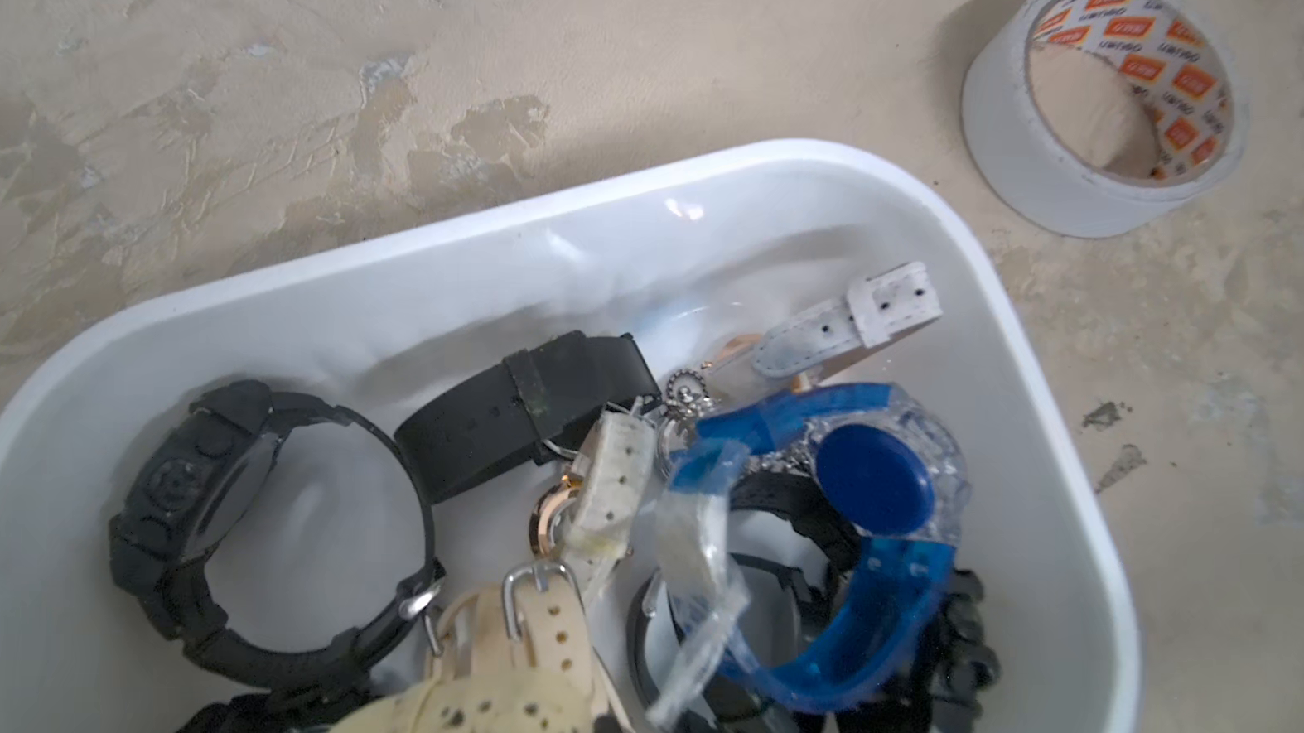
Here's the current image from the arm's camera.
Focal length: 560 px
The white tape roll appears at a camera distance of 215 mm.
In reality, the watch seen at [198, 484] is 74 mm wide.
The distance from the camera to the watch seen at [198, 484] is 130 mm.
